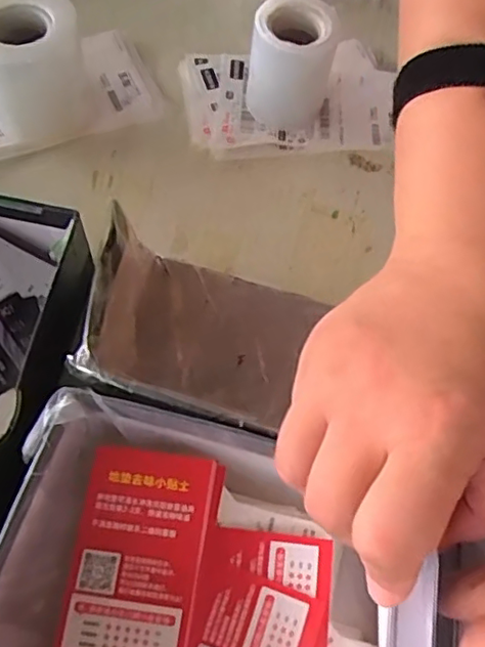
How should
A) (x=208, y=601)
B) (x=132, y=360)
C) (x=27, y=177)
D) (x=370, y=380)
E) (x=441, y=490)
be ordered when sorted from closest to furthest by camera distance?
(x=441, y=490) → (x=370, y=380) → (x=208, y=601) → (x=132, y=360) → (x=27, y=177)

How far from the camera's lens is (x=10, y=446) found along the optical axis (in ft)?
0.87

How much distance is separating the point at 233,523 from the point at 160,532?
34 mm

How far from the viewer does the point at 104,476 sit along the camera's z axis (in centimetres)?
27.8

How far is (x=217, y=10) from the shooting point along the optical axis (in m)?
0.48

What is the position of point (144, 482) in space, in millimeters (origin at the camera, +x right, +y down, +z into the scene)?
(-44, 71, 278)

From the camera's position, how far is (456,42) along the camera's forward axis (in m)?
0.25

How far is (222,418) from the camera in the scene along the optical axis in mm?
272

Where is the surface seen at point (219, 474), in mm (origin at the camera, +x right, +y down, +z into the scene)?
(-11, 69, 285)

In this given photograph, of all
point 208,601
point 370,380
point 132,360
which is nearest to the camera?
point 370,380

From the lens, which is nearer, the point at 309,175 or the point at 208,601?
the point at 208,601

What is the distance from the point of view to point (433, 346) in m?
0.20

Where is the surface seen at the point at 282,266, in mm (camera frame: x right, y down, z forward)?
(25, -35, 372)

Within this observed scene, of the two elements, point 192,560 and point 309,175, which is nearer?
point 192,560

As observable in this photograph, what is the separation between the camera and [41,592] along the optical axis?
259 mm

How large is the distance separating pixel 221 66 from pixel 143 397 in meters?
0.27

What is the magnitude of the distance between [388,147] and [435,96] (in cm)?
16.0

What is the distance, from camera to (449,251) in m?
0.23

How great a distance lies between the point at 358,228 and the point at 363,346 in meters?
0.19

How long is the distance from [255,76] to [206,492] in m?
0.27

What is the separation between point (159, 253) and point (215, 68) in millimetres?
154

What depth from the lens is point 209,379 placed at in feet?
1.10

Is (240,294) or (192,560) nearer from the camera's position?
(192,560)
